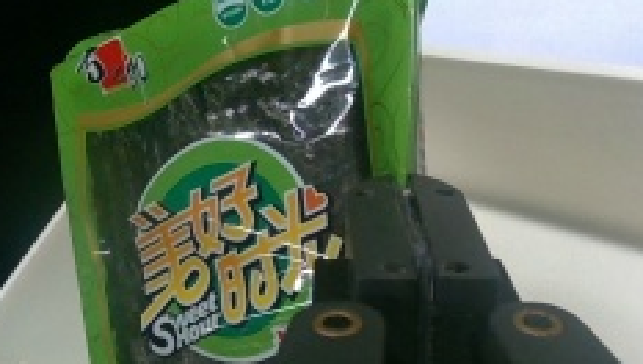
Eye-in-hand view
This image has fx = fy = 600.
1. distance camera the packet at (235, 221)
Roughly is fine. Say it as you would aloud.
thirteen centimetres
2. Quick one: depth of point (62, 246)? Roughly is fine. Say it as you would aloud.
twenty-six centimetres
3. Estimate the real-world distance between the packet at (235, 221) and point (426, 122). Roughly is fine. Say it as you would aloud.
twelve centimetres
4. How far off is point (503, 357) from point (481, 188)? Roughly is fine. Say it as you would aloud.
nineteen centimetres
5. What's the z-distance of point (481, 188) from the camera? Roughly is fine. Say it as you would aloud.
twenty-four centimetres
